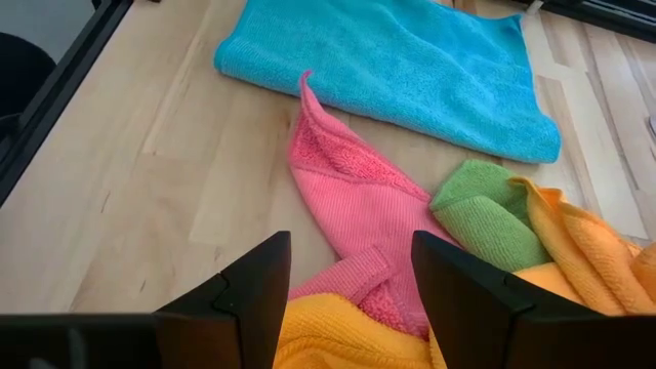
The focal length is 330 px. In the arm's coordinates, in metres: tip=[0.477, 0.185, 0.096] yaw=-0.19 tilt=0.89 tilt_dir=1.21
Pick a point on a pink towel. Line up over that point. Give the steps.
Pink towel: at (367, 203)
Going straight down, the gripper lands at: (316, 290)
Offset right in the image ≈ 0.036 m
Offset up in the image ≈ 0.062 m
Image right, in the arm's axes = (cos(yaw), sin(yaw)) = (cos(-0.19), sin(-0.19)) = (0.982, -0.189)
Image up, in the arm's axes = (-sin(yaw), cos(yaw)) = (0.189, 0.982)
Move = offset right * image right + offset up * image up = 0.036 * (0.982, -0.189) + 0.062 * (0.189, 0.982) = (0.047, 0.054) m
Target = tip + move = (0.477, 0.185) + (0.047, 0.054) = (0.524, 0.239) m
Length of the move = sqrt(0.047^2 + 0.054^2) = 0.072 m
Lined up to begin with (within 0.02 m)? 0.072 >= 0.02, so no
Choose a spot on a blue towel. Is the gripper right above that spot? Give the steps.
Blue towel: at (420, 66)
Going straight down, the gripper lands at: (316, 290)
Offset right in the image ≈ 0.099 m
Offset up in the image ≈ 0.210 m
Image right, in the arm's axes = (cos(yaw), sin(yaw)) = (cos(-0.19), sin(-0.19)) = (0.982, -0.189)
Image up, in the arm's axes = (-sin(yaw), cos(yaw)) = (0.189, 0.982)
Move = offset right * image right + offset up * image up = 0.099 * (0.982, -0.189) + 0.210 * (0.189, 0.982) = (0.137, 0.188) m
Target = tip + move = (0.477, 0.185) + (0.137, 0.188) = (0.614, 0.373) m
Length of the move = sqrt(0.137^2 + 0.188^2) = 0.233 m
Lined up (within 0.02 m)? 0.233 >= 0.02, so no
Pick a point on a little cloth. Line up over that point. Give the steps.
Little cloth: at (479, 203)
Going straight down, the gripper lands at: (316, 290)
Offset right in the image ≈ 0.101 m
Offset up in the image ≈ 0.055 m
Image right, in the arm's axes = (cos(yaw), sin(yaw)) = (cos(-0.19), sin(-0.19)) = (0.982, -0.189)
Image up, in the arm's axes = (-sin(yaw), cos(yaw)) = (0.189, 0.982)
Move = offset right * image right + offset up * image up = 0.101 * (0.982, -0.189) + 0.055 * (0.189, 0.982) = (0.110, 0.035) m
Target = tip + move = (0.477, 0.185) + (0.110, 0.035) = (0.587, 0.220) m
Length of the move = sqrt(0.110^2 + 0.035^2) = 0.115 m
Lined up to begin with (within 0.02 m)? 0.115 >= 0.02, so no
